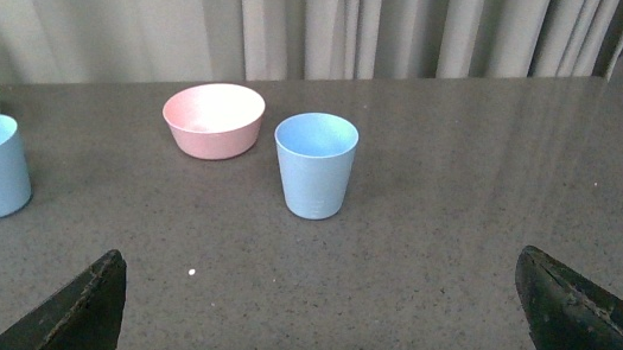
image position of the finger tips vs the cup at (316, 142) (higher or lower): Lower.
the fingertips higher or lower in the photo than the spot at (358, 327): Higher.
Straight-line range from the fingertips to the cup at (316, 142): 37.6 cm.
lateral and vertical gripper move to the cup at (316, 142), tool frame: 2.7 cm to the right; 15.7 cm down.
